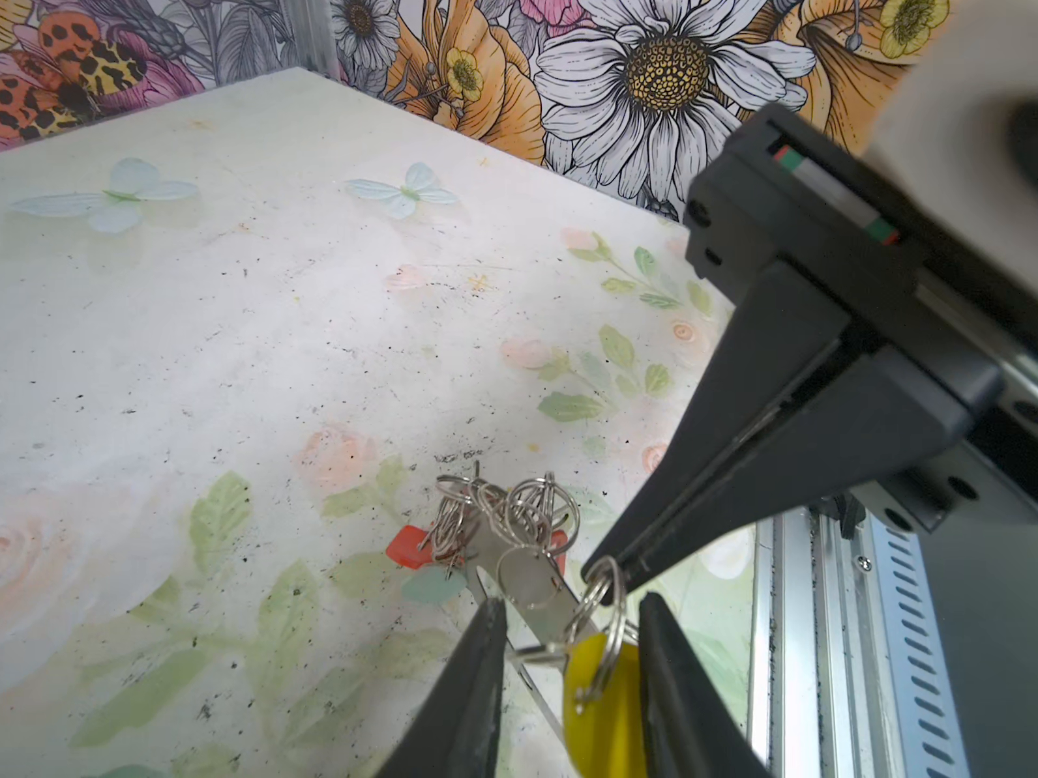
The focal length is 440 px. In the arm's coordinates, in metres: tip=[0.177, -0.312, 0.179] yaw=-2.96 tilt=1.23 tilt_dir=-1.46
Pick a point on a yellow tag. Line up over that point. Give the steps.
Yellow tag: pixel (604, 735)
Where the gripper would land: (566, 630)
Gap right in the image ≈ 0.007 m
Gap up in the image ≈ -0.018 m
Image right, in the arm's axes = (cos(yaw), sin(yaw)) = (cos(-2.96), sin(-2.96)) = (-0.984, -0.181)
Image up, in the arm's axes = (-sin(yaw), cos(yaw)) = (0.181, -0.984)
Move = gap right × image right + gap up × image up = 0.007 × (-0.984, -0.181) + (-0.018) × (0.181, -0.984) = (-0.010, 0.016) m
Goal = tip + move = (0.177, -0.312) + (-0.010, 0.016) = (0.167, -0.296) m
Length of the move = √((-0.010)² + 0.016²) = 0.019 m
Lined up to begin with (within 0.02 m)? 0.019 < 0.02, so yes
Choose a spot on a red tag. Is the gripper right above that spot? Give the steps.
Red tag: pixel (403, 551)
Where the gripper would land: (566, 630)
Gap right in the image ≈ -0.065 m
Gap up in the image ≈ 0.079 m
Image right, in the arm's axes = (cos(yaw), sin(yaw)) = (cos(-2.96), sin(-2.96)) = (-0.984, -0.181)
Image up, in the arm's axes = (-sin(yaw), cos(yaw)) = (0.181, -0.984)
Move = gap right × image right + gap up × image up = -0.065 × (-0.984, -0.181) + 0.079 × (0.181, -0.984) = (0.078, -0.066) m
Goal = tip + move = (0.177, -0.312) + (0.078, -0.066) = (0.255, -0.378) m
Length of the move = √(0.078² + (-0.066)²) = 0.102 m
Lined up (within 0.02 m)? 0.102 ≥ 0.02, so no
